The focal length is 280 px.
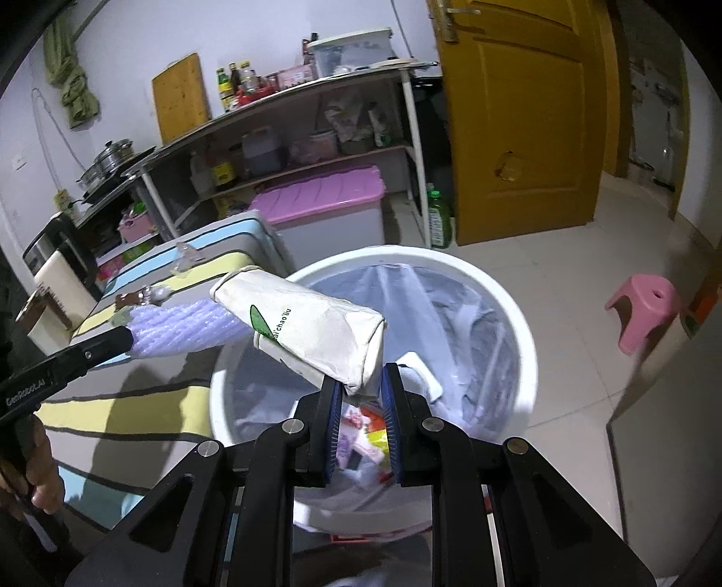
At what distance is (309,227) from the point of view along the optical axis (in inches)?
36.61

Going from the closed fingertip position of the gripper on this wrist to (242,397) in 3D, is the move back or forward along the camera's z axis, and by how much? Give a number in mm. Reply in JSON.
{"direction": "forward", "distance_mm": 80}

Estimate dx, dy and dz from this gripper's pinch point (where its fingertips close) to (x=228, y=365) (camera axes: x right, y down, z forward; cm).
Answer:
(-11.0, 1.5, 8.2)

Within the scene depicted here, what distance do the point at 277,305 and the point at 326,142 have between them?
3.791 feet

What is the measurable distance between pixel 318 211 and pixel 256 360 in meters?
0.739

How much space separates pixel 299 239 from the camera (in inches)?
37.88

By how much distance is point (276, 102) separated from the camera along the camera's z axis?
727mm

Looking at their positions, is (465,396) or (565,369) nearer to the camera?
(465,396)

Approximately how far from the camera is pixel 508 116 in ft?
2.525

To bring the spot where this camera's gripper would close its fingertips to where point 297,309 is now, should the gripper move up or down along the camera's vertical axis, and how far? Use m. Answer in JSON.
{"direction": "up", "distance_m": 0.034}

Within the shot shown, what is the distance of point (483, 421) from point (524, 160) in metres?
1.143

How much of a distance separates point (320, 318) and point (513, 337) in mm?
139

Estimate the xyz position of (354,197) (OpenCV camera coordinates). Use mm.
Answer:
(-16, -351, 882)

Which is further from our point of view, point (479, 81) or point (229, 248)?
point (479, 81)

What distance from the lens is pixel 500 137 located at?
0.833 meters

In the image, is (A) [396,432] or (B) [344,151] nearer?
(A) [396,432]

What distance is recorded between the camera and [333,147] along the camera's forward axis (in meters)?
1.059

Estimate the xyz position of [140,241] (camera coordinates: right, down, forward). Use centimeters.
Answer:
(-99.1, -27.8, 94.7)

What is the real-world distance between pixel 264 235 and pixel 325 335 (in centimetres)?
38.2

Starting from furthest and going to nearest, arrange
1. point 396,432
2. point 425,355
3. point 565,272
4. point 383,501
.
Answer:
point 565,272 > point 425,355 > point 383,501 > point 396,432

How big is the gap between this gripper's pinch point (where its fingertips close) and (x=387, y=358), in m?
0.192

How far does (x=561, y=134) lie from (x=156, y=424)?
1494mm

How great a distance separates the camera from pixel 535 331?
0.732 m

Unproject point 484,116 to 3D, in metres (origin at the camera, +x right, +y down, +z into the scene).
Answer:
(0.464, -0.685, 0.773)

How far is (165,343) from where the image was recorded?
0.489 ft

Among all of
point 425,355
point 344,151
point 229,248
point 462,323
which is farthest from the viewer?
point 344,151

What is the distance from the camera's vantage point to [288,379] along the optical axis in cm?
27.2
